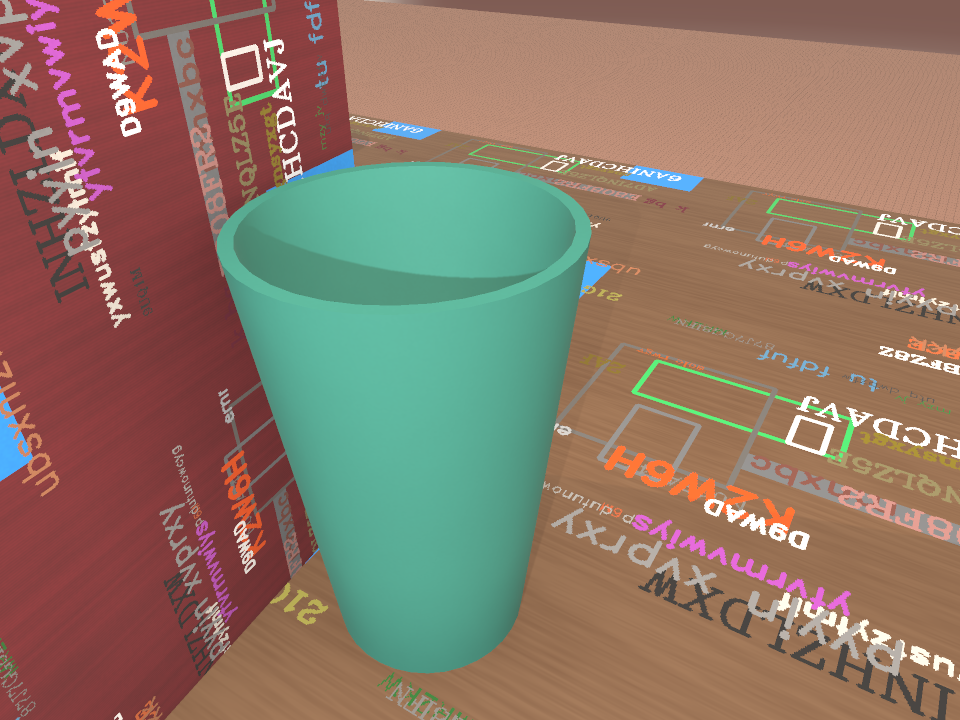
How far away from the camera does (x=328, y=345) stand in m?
0.12

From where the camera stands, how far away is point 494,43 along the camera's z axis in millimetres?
4109

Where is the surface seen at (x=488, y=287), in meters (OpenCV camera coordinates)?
(0.002, -0.018, 0.182)

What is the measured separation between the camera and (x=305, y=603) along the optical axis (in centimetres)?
20.4

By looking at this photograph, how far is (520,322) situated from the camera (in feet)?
0.41

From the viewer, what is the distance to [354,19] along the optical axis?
480.6 centimetres

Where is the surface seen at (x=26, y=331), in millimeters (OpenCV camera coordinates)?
(-74, -5, 120)

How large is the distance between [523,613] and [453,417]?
0.307ft

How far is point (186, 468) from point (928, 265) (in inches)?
14.61

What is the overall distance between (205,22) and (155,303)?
0.05 m

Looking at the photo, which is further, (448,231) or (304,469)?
(448,231)

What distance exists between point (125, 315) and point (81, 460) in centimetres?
2.8

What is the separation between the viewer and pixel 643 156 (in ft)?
8.13

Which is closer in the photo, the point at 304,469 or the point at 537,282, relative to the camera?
the point at 537,282

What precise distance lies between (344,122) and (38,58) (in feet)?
0.26

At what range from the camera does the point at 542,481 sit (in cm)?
16.9

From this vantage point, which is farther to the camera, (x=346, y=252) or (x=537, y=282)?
(x=346, y=252)

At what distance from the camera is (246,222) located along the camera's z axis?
14.8 centimetres

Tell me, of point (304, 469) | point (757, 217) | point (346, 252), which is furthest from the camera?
point (757, 217)

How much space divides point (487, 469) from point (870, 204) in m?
2.32

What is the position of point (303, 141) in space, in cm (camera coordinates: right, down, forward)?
(-4.1, -5.0, 16.8)

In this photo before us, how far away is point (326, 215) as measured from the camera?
17.0 cm

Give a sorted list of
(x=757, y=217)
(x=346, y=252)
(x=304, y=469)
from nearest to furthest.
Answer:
(x=304, y=469) < (x=346, y=252) < (x=757, y=217)
